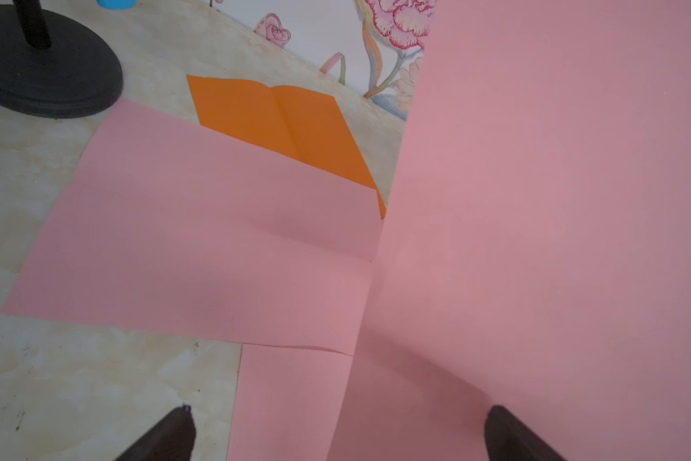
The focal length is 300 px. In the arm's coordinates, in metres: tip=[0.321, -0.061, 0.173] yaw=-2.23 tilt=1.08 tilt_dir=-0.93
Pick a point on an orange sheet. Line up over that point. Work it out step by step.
Orange sheet: pixel (286, 119)
Going straight down, the gripper lands at: (240, 438)
Gap right in the image ≈ 0.001 m
Gap up in the image ≈ 0.336 m
Image right, in the arm's axes = (cos(yaw), sin(yaw)) = (cos(-2.23), sin(-2.23)) = (-0.612, -0.790)
Image up, in the arm's axes = (-sin(yaw), cos(yaw)) = (0.790, -0.612)
Move = gap right × image right + gap up × image up = 0.001 × (-0.612, -0.790) + 0.336 × (0.790, -0.612) = (0.265, -0.206) m
Goal = tip + move = (0.321, -0.061) + (0.265, -0.206) = (0.586, -0.267) m
Length of the move = √(0.265² + (-0.206)²) = 0.336 m
Lined up before moving (within 0.02 m)? 0.336 ≥ 0.02, so no
